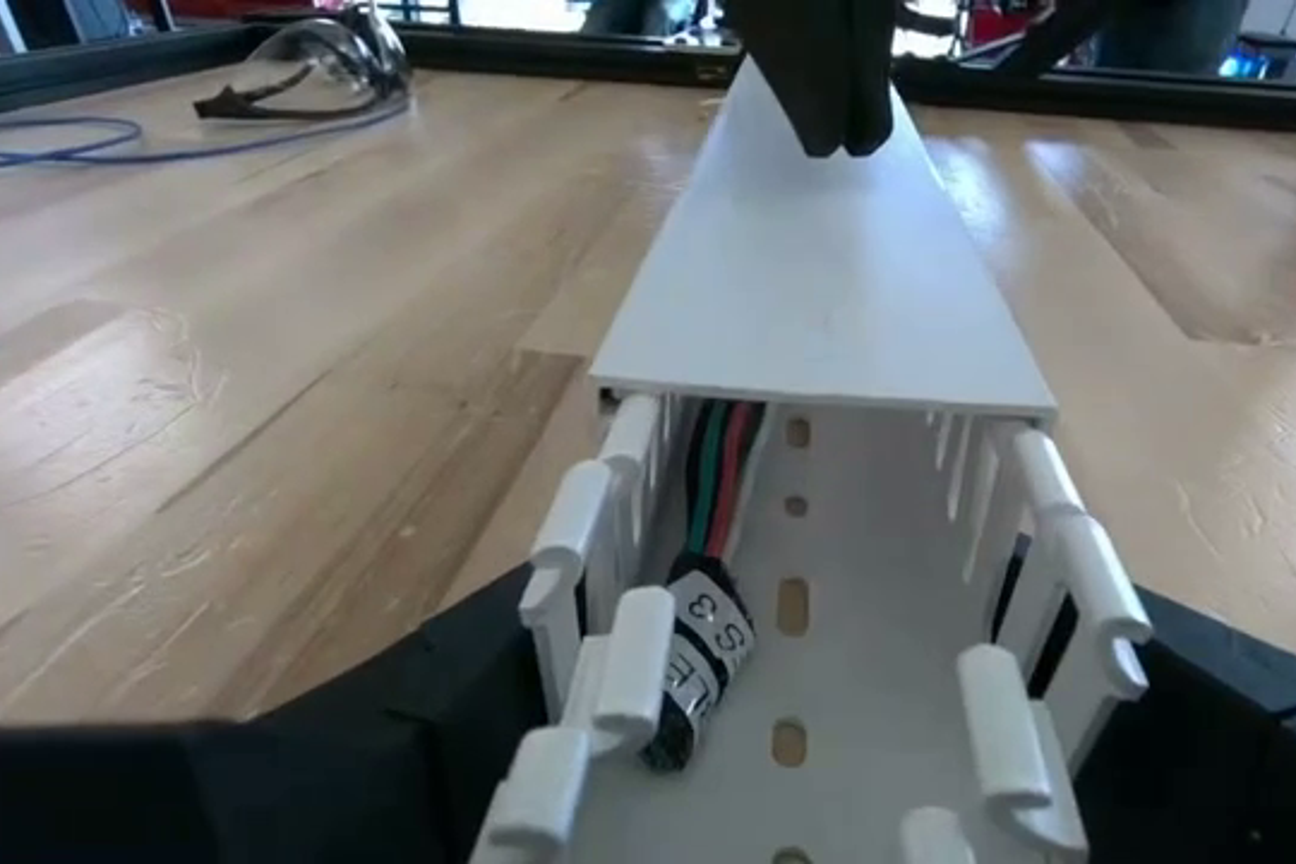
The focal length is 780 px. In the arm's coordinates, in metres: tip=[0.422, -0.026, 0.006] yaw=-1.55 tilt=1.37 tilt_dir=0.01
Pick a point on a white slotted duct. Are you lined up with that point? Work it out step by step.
White slotted duct: pixel (798, 598)
Going straight down, the gripper lands at: (805, 575)
Error right in the image: about 0.000 m
Error up in the image: about 0.010 m (as if seen from straight overhead; perspective puts the point's pixel below the landing spot)
Image right, in the arm's axes = (cos(yaw), sin(yaw)) = (cos(-1.55), sin(-1.55)) = (0.021, -1.000)
Image up, in the arm's axes = (-sin(yaw), cos(yaw)) = (1.000, 0.021)
Move = error right * image right + error up * image up = 0.000 * (0.021, -1.000) + 0.010 * (1.000, 0.021) = (0.010, 0.000) m
Goal = tip + move = (0.422, -0.026) + (0.010, 0.000) = (0.432, -0.026) m
Distance to move = sqrt(0.010^2 + 0.000^2) = 0.010 m
Lined up (within 0.02 m)? 0.010 < 0.02, so yes
